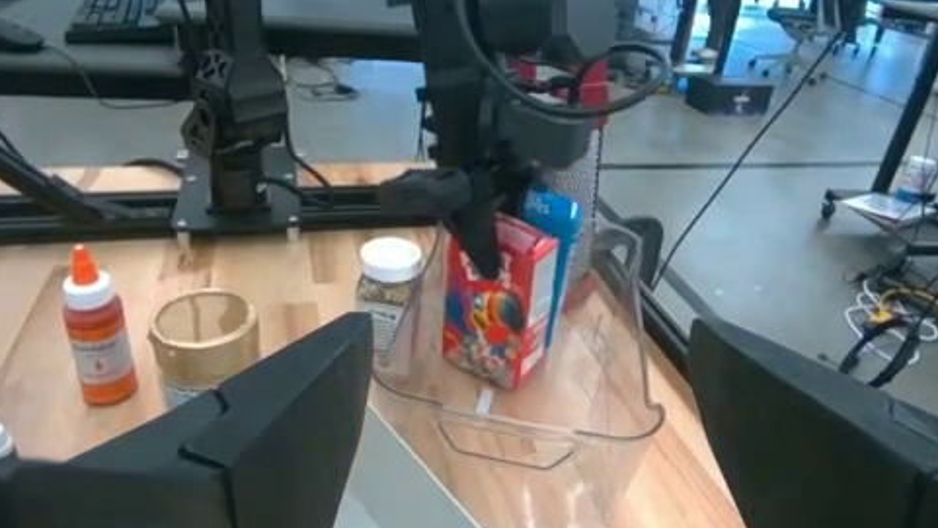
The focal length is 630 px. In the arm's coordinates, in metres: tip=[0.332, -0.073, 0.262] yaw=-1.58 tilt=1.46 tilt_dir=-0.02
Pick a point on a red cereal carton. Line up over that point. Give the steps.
Red cereal carton: pixel (496, 306)
Going straight down, the gripper lands: below the picture
Offset right in the picture ≈ 0.019 m
Offset up in the picture ≈ 0.311 m
Picture right, in the arm's axes = (cos(yaw), sin(yaw)) = (cos(-1.58), sin(-1.58)) = (-0.009, -1.000)
Picture up, in the arm's axes = (-sin(yaw), cos(yaw)) = (1.000, -0.009)
Move = offset right × picture right + offset up × picture up = 0.019 × (-0.009, -1.000) + 0.311 × (1.000, -0.009) = (0.311, -0.022) m
New position = tip + move = (0.332, -0.073) + (0.311, -0.022) = (0.643, -0.095) m
Distance to move = √(0.311² + (-0.022)²) = 0.312 m
Lined up before moving (within 0.02 m)? 0.312 ≥ 0.02, so no
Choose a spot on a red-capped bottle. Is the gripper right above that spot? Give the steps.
Red-capped bottle: pixel (96, 332)
Going straight down, the gripper lands: below the picture
Offset right in the picture ≈ -0.245 m
Offset up in the picture ≈ 0.249 m
Picture right, in the arm's axes = (cos(yaw), sin(yaw)) = (cos(-1.58), sin(-1.58)) = (-0.009, -1.000)
Picture up, in the arm's axes = (-sin(yaw), cos(yaw)) = (1.000, -0.009)
Move = offset right × picture right + offset up × picture up = -0.245 × (-0.009, -1.000) + 0.249 × (1.000, -0.009) = (0.251, 0.243) m
New position = tip + move = (0.332, -0.073) + (0.251, 0.243) = (0.583, 0.170) m
Distance to move = √(0.251² + 0.243²) = 0.349 m
Lined up (within 0.02 m)? 0.349 ≥ 0.02, so no
